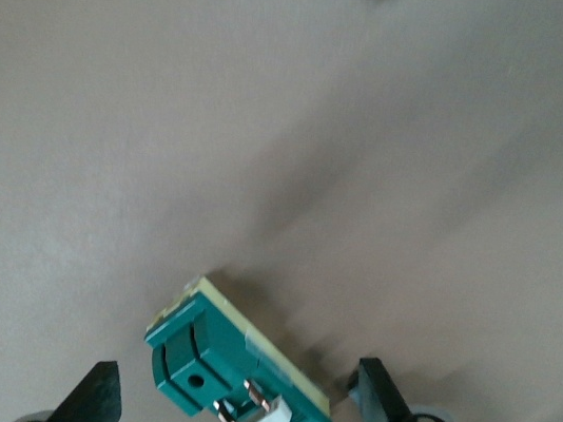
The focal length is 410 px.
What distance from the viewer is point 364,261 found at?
23.5cm

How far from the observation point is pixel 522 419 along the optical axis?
26.9cm

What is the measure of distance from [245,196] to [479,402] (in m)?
0.203

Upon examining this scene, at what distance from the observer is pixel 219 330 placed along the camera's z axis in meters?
0.217

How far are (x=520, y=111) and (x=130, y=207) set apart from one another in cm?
21.1

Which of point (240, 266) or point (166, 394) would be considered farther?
point (240, 266)

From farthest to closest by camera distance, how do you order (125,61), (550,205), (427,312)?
(427,312)
(550,205)
(125,61)

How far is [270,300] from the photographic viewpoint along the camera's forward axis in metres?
0.244

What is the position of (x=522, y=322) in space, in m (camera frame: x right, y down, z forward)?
(0.144, 0.067, 0.246)

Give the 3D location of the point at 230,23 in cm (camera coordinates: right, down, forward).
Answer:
(-2.5, -9.0, 19.7)

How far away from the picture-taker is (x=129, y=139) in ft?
0.705

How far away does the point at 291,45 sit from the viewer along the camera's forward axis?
0.200m

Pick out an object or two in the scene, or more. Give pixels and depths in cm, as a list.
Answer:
- switch (228,375): 20.8 cm

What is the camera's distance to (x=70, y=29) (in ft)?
0.650

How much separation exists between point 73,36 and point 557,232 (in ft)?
0.903

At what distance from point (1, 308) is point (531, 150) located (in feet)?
1.055

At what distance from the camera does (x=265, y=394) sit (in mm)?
227

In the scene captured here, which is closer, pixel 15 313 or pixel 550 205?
pixel 550 205
